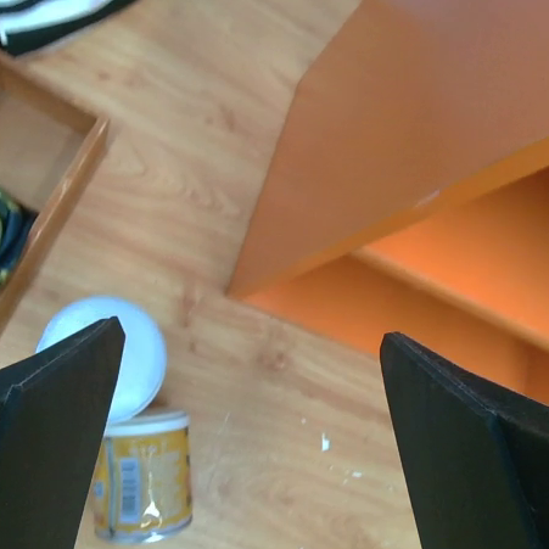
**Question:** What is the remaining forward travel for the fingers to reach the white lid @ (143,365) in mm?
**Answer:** That'd be 61 mm.

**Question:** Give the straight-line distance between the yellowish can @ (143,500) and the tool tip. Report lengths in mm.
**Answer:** Distance is 198 mm.

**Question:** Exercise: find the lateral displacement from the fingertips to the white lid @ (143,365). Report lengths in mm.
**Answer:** 66 mm to the left or so.

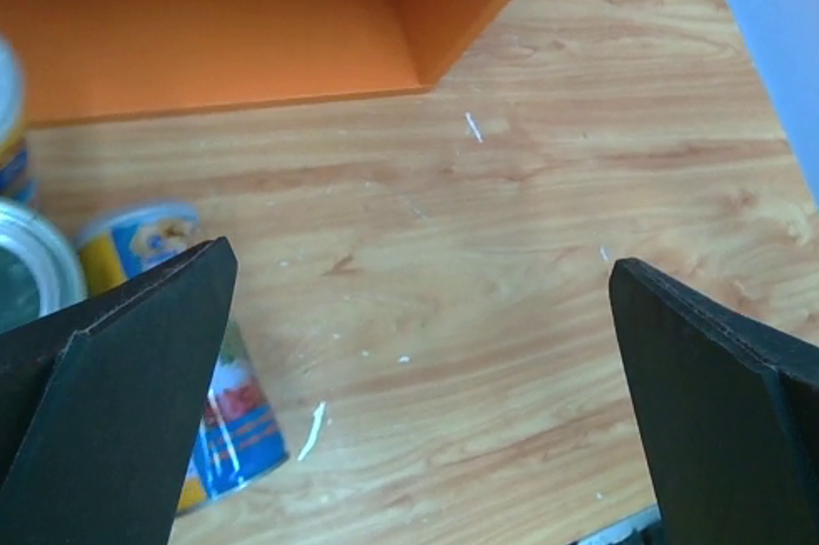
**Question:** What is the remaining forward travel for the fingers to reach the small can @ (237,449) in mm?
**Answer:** That'd be 15 mm.

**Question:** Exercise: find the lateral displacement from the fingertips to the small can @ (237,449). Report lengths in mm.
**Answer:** 85 mm to the left or so.

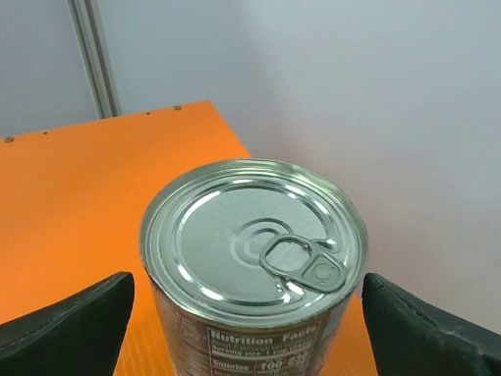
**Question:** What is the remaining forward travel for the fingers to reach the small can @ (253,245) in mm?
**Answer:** That'd be 7 mm.

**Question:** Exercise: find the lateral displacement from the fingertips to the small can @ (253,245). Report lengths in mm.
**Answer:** 3 mm to the right or so.

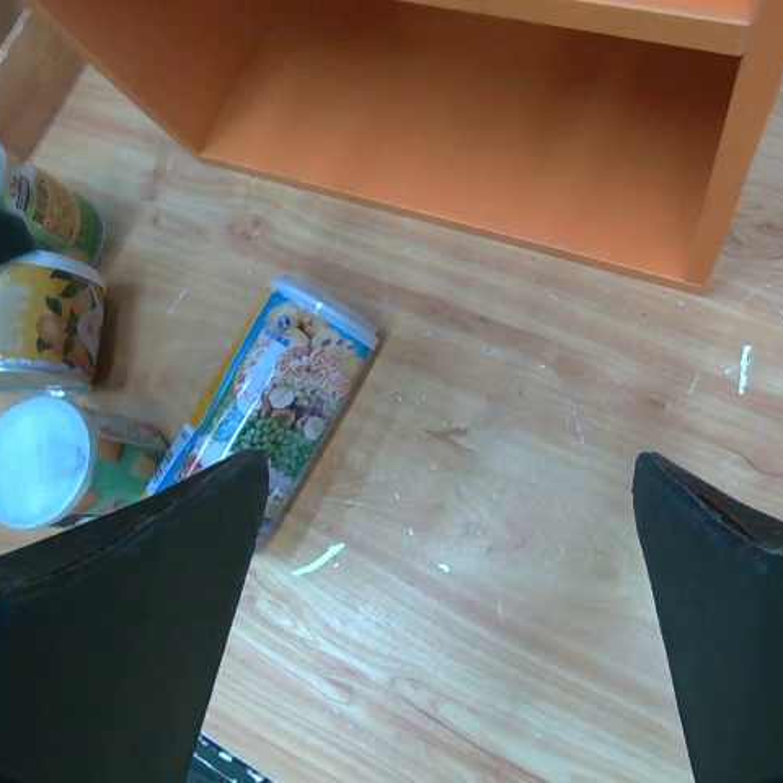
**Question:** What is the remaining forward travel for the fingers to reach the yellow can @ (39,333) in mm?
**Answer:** That'd be 175 mm.

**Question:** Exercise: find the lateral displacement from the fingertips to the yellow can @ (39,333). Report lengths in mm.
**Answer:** 243 mm to the left or so.

